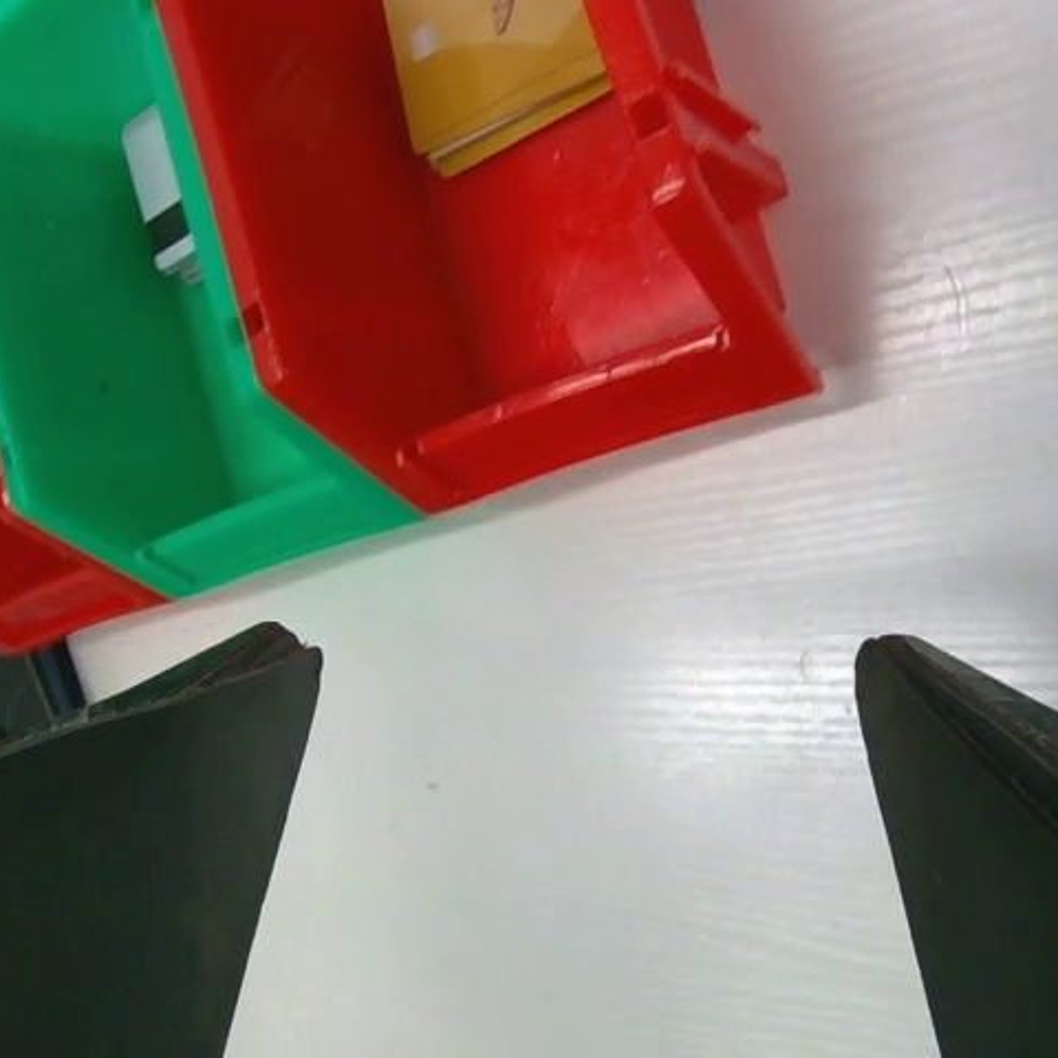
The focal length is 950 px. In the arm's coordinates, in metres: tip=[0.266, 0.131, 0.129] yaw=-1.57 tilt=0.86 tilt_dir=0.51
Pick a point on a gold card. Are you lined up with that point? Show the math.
Gold card: at (499, 56)
Going straight down, the gripper lands at: (810, 534)
Offset right in the picture ≈ -0.090 m
Offset up in the picture ≈ 0.130 m
Picture right, in the arm's axes = (cos(yaw), sin(yaw)) = (cos(-1.57), sin(-1.57)) = (0.001, -1.000)
Picture up, in the arm's axes = (-sin(yaw), cos(yaw)) = (1.000, 0.001)
Move = offset right × picture right + offset up × picture up = -0.090 × (0.001, -1.000) + 0.130 × (1.000, 0.001) = (0.130, 0.090) m
Target = tip + move = (0.266, 0.131) + (0.130, 0.090) = (0.396, 0.221) m
Distance to move = √(0.130² + 0.090²) = 0.158 m
Lined up (within 0.02 m)? 0.158 ≥ 0.02, so no
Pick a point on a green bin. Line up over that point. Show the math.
Green bin: at (168, 468)
Going straight down, the gripper lands at: (810, 534)
Offset right in the picture ≈ -0.219 m
Offset up in the picture ≈ 0.009 m
Picture right, in the arm's axes = (cos(yaw), sin(yaw)) = (cos(-1.57), sin(-1.57)) = (0.001, -1.000)
Picture up, in the arm's axes = (-sin(yaw), cos(yaw)) = (1.000, 0.001)
Move = offset right × picture right + offset up × picture up = -0.219 × (0.001, -1.000) + 0.009 × (1.000, 0.001) = (0.009, 0.219) m
Target = tip + move = (0.266, 0.131) + (0.009, 0.219) = (0.275, 0.350) m
Distance to move = √(0.009² + 0.219²) = 0.219 m
Lined up to begin with (within 0.02 m)? 0.219 ≥ 0.02, so no
